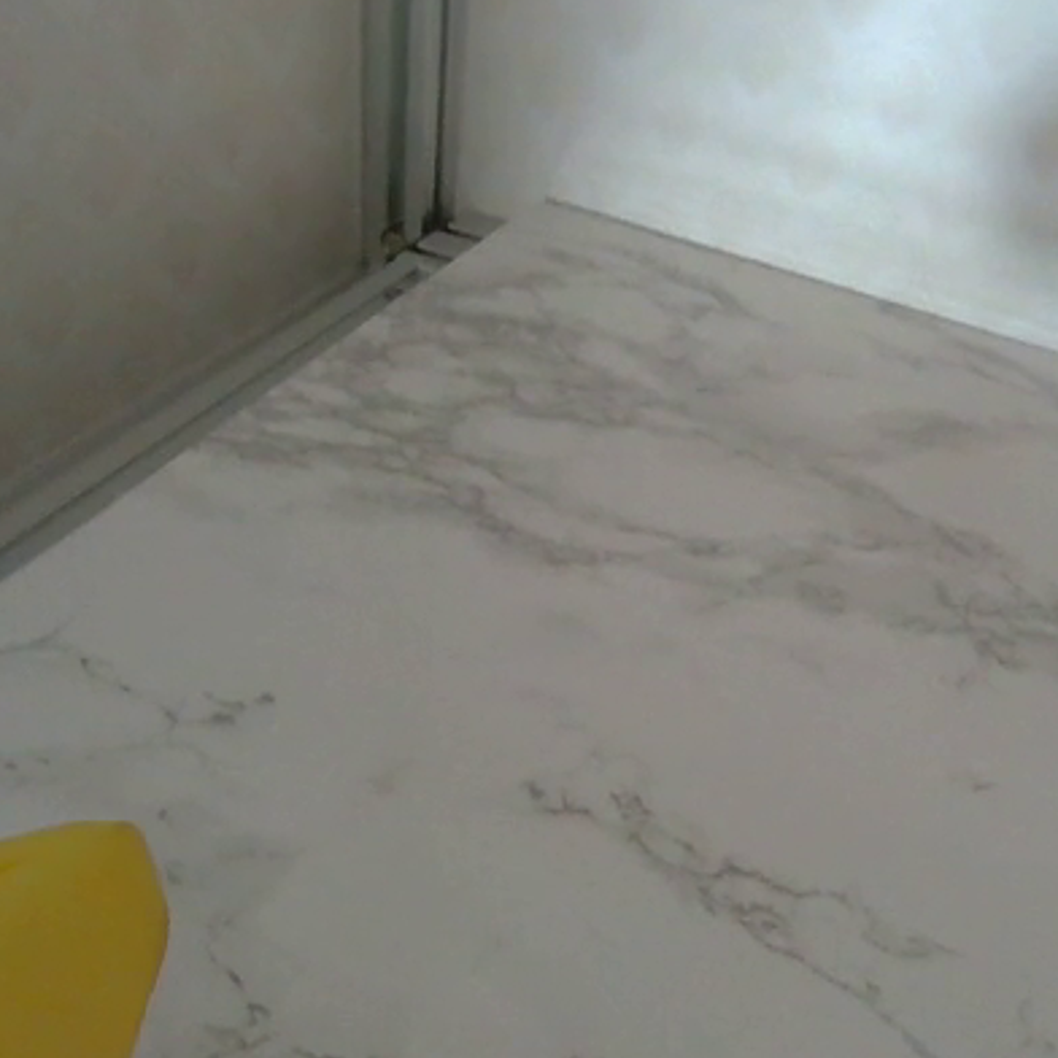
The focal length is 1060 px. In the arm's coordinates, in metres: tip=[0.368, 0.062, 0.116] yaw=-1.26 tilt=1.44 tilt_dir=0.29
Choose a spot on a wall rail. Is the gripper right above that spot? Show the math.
Wall rail: at (122, 441)
Where the gripper would land: below the image
Error right in the image: about -0.163 m
Error up in the image: about 0.222 m
Image right, in the arm's axes = (cos(yaw), sin(yaw)) = (cos(-1.26), sin(-1.26)) = (0.306, -0.952)
Image up, in the arm's axes = (-sin(yaw), cos(yaw)) = (0.952, 0.306)
Move = error right * image right + error up * image up = -0.163 * (0.306, -0.952) + 0.222 * (0.952, 0.306) = (0.161, 0.223) m
Goal = tip + move = (0.368, 0.062) + (0.161, 0.223) = (0.529, 0.285) m
Length of the move = sqrt(0.161^2 + 0.223^2) = 0.275 m
Lined up (within 0.02 m)? 0.275 >= 0.02, so no
